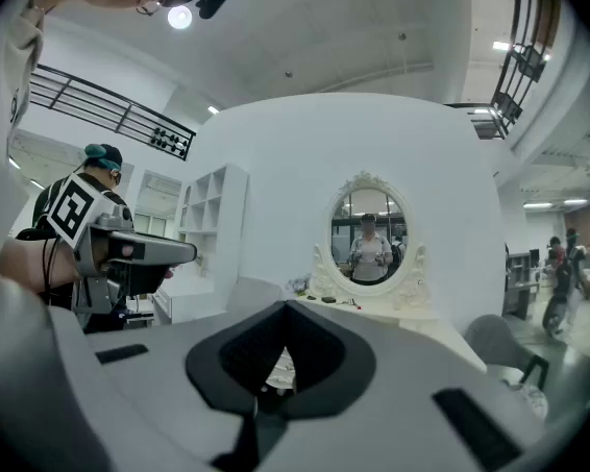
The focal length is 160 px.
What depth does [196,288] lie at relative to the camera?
3.872 feet

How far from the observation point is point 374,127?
0.87 metres

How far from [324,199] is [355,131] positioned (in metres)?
0.54

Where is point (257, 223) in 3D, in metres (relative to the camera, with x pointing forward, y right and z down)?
(1.328, -0.319, -0.107)

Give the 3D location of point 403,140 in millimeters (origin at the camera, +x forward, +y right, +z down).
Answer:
(771, 680, -575)

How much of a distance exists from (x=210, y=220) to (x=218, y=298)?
72.8cm

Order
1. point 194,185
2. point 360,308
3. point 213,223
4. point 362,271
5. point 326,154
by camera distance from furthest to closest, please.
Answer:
point 194,185 → point 213,223 → point 326,154 → point 362,271 → point 360,308

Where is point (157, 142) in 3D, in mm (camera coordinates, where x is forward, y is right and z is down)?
(2482, -3109, -2116)

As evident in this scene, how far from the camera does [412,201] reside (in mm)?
732

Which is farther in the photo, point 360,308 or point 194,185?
point 194,185

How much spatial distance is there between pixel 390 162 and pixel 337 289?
812 millimetres

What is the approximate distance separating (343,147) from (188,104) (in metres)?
4.99

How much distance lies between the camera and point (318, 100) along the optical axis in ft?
3.79

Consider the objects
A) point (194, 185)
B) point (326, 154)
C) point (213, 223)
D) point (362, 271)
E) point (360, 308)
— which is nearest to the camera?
point (360, 308)

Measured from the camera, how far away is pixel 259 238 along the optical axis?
1.30 meters

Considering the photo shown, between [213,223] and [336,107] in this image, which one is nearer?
[336,107]

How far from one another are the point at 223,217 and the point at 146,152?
2972mm

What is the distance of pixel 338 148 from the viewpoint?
996mm

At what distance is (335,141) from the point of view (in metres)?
1.01

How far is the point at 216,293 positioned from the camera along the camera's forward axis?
118.3cm

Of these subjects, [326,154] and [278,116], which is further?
[278,116]

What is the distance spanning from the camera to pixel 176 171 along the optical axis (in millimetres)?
2755

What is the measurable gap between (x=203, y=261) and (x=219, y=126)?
225.8cm
